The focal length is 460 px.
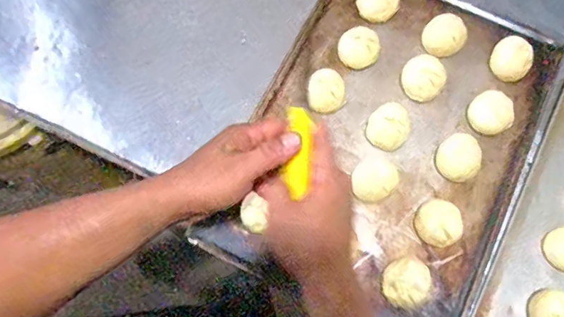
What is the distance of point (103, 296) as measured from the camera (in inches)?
16.52

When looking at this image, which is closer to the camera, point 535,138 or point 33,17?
point 535,138

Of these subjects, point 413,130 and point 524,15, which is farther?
point 524,15

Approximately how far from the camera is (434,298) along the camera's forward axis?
0.522m

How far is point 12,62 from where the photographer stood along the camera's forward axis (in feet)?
2.133

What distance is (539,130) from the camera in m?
0.570

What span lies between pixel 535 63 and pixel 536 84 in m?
0.029

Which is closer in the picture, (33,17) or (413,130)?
(413,130)

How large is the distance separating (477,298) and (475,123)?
214 mm

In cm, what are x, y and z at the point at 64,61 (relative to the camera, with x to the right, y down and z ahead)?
(-28.6, -12.8, 64.6)

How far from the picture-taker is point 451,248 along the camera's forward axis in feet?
1.767

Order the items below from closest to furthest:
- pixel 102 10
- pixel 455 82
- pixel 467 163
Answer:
pixel 467 163 → pixel 455 82 → pixel 102 10

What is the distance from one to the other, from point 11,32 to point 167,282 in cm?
44.5

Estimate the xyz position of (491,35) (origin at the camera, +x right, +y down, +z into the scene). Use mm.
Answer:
(284, -166, 609)

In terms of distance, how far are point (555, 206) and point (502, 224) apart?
0.229 ft

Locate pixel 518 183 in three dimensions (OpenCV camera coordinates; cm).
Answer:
(29.5, 3.1, 55.3)

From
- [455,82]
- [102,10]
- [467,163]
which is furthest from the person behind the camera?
[102,10]

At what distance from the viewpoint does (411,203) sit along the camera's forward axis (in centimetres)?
55.4

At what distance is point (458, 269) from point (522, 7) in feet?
1.371

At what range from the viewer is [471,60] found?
605 millimetres

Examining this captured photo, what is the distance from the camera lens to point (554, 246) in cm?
51.3

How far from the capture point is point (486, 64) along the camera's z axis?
0.601 m

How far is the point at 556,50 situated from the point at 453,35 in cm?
15.3
